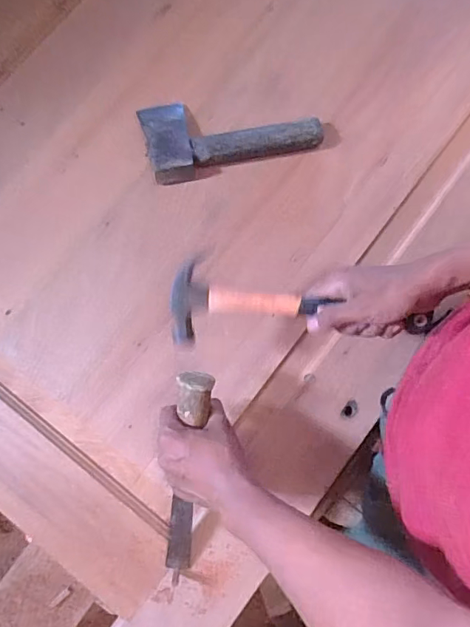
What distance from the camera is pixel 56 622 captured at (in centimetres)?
67.7

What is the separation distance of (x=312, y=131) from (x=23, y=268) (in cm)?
44.1

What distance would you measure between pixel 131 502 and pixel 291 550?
0.965 feet

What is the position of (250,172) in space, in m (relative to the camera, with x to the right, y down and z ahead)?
(0.022, -0.199, 0.655)

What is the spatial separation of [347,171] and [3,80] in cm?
52.9

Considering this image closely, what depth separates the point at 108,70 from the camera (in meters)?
0.677

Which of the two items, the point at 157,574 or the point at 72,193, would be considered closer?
the point at 157,574

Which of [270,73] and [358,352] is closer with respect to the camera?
[358,352]

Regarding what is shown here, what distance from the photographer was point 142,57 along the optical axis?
0.694 meters

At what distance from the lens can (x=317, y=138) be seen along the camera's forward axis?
0.646 meters

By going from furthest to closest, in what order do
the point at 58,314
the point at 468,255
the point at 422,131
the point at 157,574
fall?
the point at 422,131 > the point at 58,314 > the point at 157,574 > the point at 468,255

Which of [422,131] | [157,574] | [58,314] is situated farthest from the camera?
[422,131]

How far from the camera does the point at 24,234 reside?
2.126ft

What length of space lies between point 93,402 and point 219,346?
0.590 ft

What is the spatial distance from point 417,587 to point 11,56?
94.4 centimetres

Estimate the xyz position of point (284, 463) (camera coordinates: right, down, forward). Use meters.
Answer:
(0.063, 0.189, 0.587)

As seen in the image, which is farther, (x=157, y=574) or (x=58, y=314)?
(x=58, y=314)

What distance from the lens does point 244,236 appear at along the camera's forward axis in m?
0.637

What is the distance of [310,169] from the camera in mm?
659

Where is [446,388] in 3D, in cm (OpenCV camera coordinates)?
(16.4, 5.8, 36.0)

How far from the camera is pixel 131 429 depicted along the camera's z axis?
1.973ft

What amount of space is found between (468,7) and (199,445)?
776mm

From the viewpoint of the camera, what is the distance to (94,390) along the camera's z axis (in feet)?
1.996
